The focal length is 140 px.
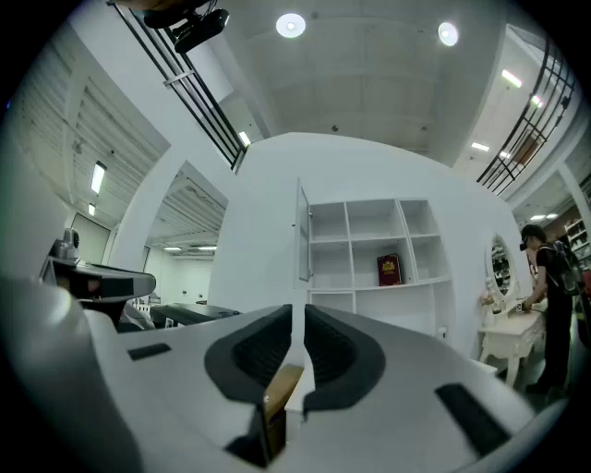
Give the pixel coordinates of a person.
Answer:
[549, 277]

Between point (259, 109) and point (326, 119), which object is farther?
point (326, 119)

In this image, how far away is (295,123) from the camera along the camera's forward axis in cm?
384.0

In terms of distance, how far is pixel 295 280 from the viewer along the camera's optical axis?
60.2 centimetres

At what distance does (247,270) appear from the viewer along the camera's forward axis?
1312mm

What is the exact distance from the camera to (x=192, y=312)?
0.687 metres

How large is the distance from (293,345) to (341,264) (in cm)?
75.8

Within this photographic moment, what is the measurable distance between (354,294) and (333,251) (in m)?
0.425

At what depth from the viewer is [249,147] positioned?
2.307 meters

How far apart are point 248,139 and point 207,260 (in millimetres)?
4730

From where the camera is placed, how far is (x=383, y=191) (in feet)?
4.175

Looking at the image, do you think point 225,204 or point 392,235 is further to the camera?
point 225,204

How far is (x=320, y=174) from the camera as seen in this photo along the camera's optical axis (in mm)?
1563

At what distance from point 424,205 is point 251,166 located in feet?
7.313

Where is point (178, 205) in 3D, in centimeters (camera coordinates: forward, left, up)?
(219.9, 229.7, 59.8)

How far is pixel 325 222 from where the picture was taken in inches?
49.49

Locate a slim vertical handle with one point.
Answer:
[294,224]

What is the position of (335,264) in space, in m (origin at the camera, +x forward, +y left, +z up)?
(1.103, -0.314, -0.231)
